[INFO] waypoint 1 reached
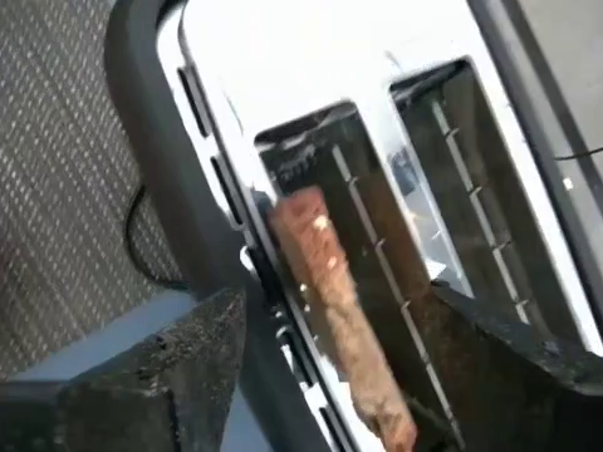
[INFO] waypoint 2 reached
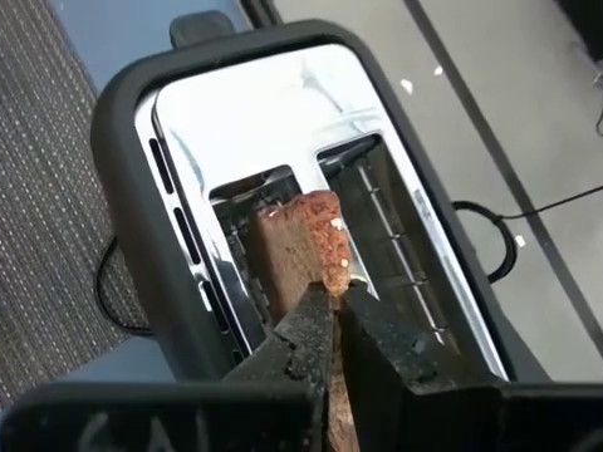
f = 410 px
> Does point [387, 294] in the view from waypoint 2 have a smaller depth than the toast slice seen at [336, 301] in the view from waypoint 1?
No
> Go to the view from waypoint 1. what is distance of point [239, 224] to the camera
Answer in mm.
117
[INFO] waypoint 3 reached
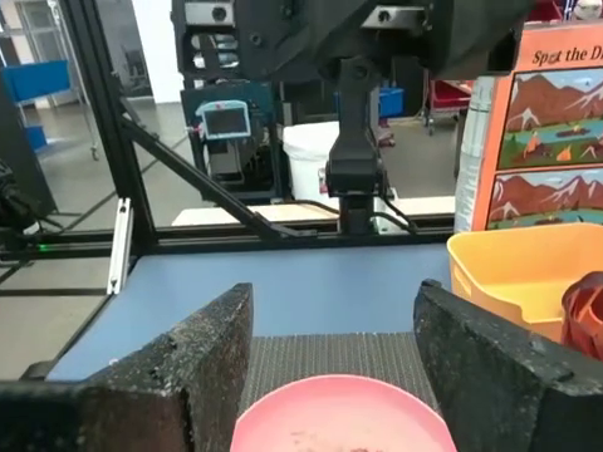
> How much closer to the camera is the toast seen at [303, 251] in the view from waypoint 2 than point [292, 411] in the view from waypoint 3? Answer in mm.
248
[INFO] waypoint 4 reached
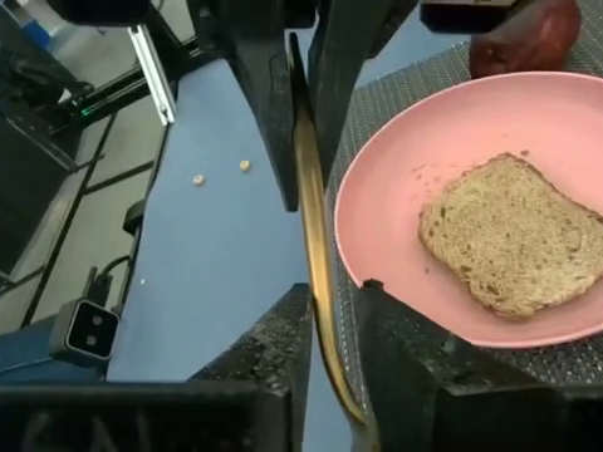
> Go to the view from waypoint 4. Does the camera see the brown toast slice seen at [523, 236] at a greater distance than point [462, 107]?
No
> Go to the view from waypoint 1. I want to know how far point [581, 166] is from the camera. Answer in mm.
1448
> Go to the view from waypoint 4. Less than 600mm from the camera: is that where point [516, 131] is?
Yes
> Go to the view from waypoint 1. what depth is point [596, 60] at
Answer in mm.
1488
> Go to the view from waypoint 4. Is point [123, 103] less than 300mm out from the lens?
No
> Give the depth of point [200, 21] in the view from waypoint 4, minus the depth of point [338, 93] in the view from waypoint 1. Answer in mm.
28
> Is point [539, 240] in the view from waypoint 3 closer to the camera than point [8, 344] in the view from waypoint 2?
No
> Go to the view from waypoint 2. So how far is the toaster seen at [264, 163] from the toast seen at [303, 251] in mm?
57
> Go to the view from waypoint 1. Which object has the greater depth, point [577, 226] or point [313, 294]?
point [577, 226]
